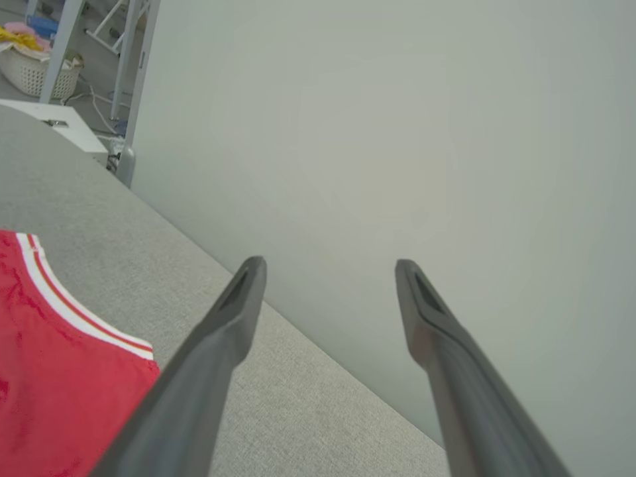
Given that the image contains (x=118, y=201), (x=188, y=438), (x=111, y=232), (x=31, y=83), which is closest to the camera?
(x=188, y=438)

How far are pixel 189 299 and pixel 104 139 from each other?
1063mm

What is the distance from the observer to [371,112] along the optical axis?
459mm

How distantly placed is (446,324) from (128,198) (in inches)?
18.41

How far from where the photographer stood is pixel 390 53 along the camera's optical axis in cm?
42.6

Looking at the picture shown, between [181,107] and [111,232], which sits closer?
[111,232]

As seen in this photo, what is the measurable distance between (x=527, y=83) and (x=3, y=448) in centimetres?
54.3

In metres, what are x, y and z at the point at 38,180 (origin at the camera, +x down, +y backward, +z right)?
(-0.068, -0.369, -0.328)

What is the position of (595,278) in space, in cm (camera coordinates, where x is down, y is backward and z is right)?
(4.8, -38.1, 33.2)

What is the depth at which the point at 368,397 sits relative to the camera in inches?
14.58

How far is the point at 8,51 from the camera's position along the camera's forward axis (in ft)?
3.549

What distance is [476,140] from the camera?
0.404 meters

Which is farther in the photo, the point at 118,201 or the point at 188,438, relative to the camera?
the point at 118,201

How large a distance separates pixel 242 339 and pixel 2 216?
36.5 centimetres

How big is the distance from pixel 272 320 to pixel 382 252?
21.0 centimetres

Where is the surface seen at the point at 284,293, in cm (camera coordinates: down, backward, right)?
(10.8, -63.1, -6.6)

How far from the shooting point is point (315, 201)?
0.544 meters

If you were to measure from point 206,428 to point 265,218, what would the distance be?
0.552m

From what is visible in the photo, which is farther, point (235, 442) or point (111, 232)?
point (111, 232)

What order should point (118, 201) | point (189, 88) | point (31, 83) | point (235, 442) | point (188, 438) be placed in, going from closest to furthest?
1. point (188, 438)
2. point (235, 442)
3. point (118, 201)
4. point (189, 88)
5. point (31, 83)

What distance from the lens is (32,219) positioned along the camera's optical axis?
1.046ft

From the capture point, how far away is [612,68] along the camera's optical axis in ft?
1.067

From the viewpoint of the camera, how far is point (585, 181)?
0.361 metres
